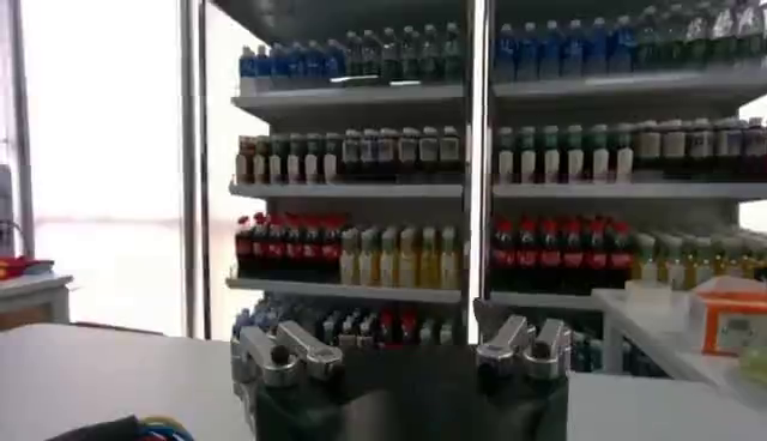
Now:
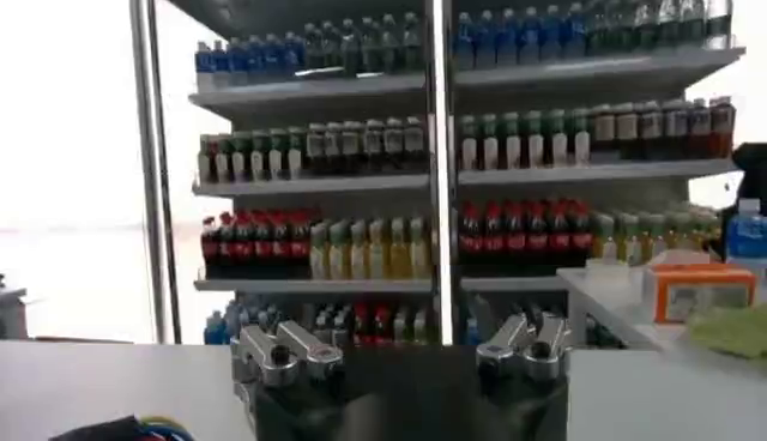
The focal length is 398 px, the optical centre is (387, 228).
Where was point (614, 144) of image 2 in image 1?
[658, 162]
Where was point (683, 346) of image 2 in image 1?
[734, 381]
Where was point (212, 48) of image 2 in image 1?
[256, 53]
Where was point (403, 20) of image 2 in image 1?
[444, 31]
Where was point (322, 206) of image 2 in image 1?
[355, 212]
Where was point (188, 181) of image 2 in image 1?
[226, 180]
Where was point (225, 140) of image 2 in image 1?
[264, 143]
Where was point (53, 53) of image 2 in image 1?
[110, 55]
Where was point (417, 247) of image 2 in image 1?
[448, 257]
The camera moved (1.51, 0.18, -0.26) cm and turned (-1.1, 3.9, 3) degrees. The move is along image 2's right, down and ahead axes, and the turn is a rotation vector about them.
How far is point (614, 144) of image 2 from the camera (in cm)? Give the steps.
Match in image 1: (658, 162)
Lens distortion: small
Without the rotation = (658, 162) rotated by (1.1, -3.9, -3) degrees = (617, 144)
Disparity in x = 617 - 614 = 3 px, too small to triangulate
Depth by eye ≈ 130.2 cm
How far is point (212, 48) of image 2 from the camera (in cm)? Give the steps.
Match in image 1: (256, 53)
Lens distortion: small
Without the rotation = (256, 53) rotated by (1.1, -3.9, -3) degrees = (214, 47)
Disparity in x = 214 - 212 = 2 px, too small to triangulate
Depth by eye ≈ 152.3 cm
